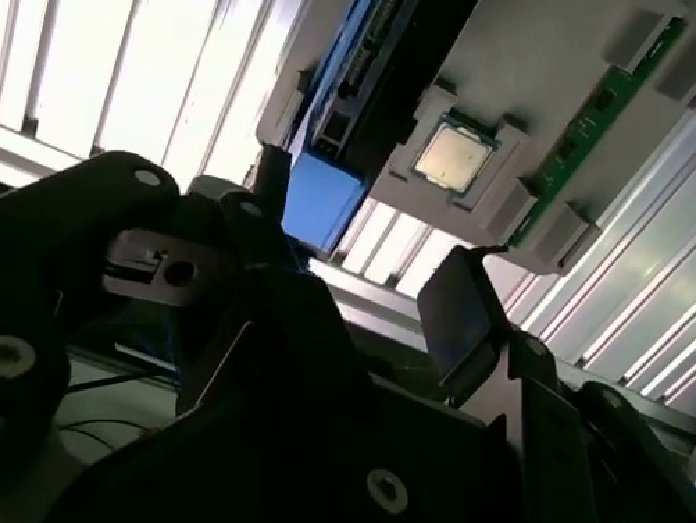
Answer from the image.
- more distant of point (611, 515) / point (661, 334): point (661, 334)
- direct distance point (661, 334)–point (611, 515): 13.4 in
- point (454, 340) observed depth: 5.3 in
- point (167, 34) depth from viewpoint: 11.2 in
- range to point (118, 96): 11.8 in
